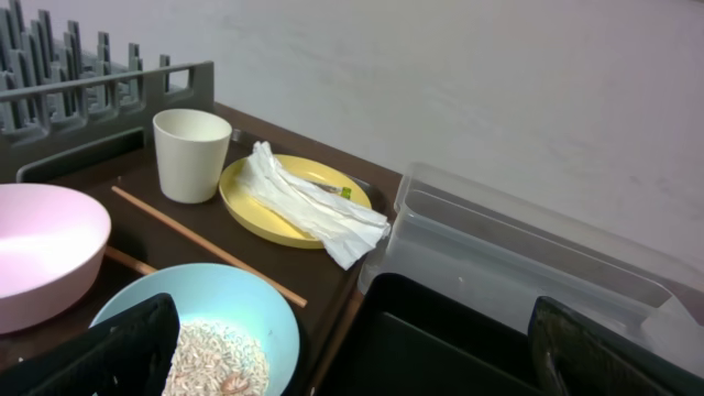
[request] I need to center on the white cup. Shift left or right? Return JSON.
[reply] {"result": "left"}
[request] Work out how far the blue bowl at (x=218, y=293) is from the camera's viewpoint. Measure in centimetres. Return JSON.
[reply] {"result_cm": 26.7}
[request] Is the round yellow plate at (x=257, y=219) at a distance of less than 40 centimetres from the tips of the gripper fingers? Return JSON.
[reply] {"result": true}
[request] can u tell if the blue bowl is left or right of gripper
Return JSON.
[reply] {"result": "left"}
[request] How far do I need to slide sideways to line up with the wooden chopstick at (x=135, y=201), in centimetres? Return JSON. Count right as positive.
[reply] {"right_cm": -22.1}
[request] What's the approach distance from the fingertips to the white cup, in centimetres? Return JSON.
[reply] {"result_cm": 26.4}
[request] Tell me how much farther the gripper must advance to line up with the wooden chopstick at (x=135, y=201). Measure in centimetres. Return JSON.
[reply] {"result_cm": 25.6}
